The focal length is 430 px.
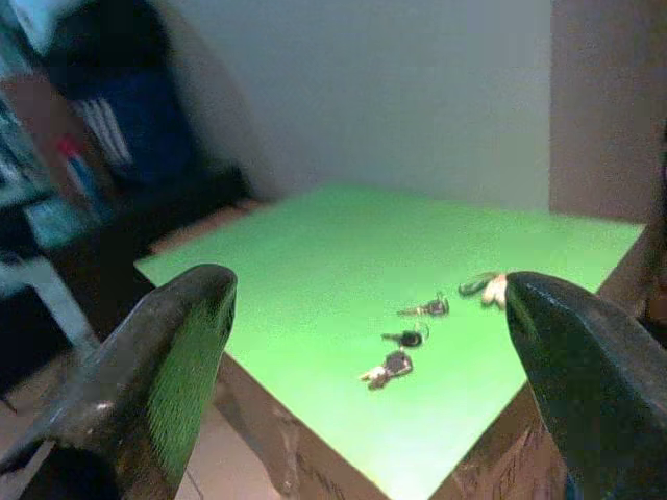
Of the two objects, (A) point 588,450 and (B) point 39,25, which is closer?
(A) point 588,450

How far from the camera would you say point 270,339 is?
456 millimetres

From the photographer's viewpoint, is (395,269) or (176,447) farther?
(395,269)

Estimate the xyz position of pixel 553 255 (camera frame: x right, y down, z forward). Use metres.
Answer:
(0.251, 0.005, 0.494)

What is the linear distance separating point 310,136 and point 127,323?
0.883 m

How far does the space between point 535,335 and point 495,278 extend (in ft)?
1.267

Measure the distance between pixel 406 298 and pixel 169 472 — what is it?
1.361ft

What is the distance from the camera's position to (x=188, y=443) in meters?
0.078

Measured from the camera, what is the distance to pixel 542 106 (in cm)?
55.0

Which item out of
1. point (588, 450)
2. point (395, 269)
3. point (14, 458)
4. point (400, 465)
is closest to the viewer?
point (14, 458)

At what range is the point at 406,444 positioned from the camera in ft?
1.020

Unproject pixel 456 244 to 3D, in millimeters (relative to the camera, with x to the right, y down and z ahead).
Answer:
(157, -9, 565)

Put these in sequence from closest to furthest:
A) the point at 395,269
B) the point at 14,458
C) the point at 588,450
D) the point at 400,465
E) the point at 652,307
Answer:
the point at 14,458, the point at 588,450, the point at 400,465, the point at 395,269, the point at 652,307

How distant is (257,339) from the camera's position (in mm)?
461

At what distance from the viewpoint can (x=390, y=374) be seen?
0.371 meters

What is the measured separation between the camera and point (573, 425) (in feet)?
0.251

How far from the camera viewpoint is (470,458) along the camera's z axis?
0.312 meters

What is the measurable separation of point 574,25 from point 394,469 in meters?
0.529

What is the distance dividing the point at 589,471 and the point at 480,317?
14.16 inches

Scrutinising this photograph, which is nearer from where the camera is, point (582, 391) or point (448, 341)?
point (582, 391)

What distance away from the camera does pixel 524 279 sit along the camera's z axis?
0.095 m

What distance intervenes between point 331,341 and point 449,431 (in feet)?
0.505

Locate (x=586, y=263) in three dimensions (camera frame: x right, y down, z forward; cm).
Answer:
(27.3, 1.3, 46.8)
